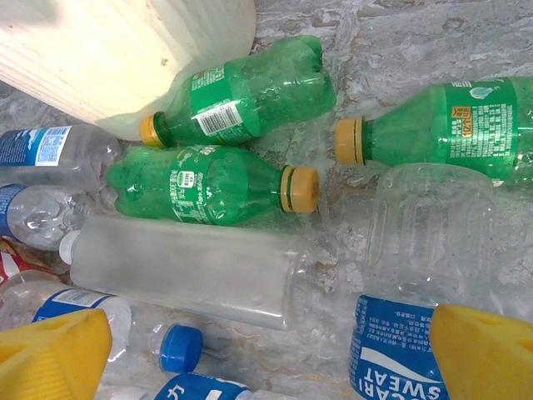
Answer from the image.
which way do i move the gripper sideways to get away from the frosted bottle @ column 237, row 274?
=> Right
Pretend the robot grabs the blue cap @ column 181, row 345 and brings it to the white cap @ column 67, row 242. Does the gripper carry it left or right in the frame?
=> Left
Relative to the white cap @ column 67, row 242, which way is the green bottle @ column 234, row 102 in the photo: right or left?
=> Right
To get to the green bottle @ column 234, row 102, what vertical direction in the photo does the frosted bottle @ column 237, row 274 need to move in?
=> Up
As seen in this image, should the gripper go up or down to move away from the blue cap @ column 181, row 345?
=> Up
